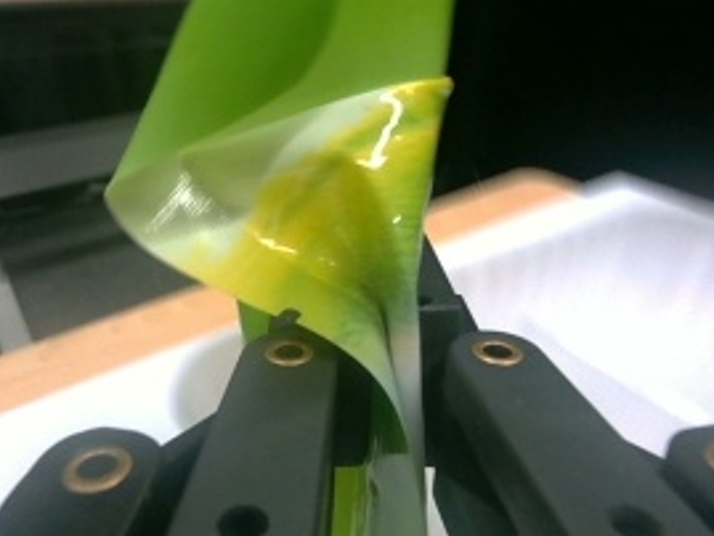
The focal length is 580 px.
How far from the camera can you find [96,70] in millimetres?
1681

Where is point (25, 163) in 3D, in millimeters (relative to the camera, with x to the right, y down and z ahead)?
(-836, -264, 1405)

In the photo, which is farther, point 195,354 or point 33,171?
point 33,171

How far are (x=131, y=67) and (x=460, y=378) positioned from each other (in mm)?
1931

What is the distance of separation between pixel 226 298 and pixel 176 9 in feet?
2.538

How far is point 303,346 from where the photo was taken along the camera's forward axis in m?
0.081

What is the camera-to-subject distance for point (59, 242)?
169.5 cm

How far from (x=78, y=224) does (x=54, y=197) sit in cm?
19.1

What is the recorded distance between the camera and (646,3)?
0.740 meters

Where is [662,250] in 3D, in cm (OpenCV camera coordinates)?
(13.5, -0.7, 26.2)

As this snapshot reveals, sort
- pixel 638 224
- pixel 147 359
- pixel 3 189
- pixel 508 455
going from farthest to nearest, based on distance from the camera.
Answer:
pixel 3 189 > pixel 147 359 > pixel 638 224 > pixel 508 455

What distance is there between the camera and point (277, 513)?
0.052 meters

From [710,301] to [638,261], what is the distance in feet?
0.106

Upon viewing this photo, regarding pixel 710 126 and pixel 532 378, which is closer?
pixel 532 378

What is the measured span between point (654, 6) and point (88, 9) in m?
0.788

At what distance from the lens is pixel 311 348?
8.1cm

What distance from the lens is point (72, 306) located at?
1.422 meters

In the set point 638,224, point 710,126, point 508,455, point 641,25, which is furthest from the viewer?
point 641,25

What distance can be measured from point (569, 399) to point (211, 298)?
1.076ft

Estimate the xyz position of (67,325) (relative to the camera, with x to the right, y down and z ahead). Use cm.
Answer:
(-70.5, 13.9, 135.7)

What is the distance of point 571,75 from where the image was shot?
34.10 inches

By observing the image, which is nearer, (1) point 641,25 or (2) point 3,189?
(1) point 641,25

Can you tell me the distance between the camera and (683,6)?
0.695 m
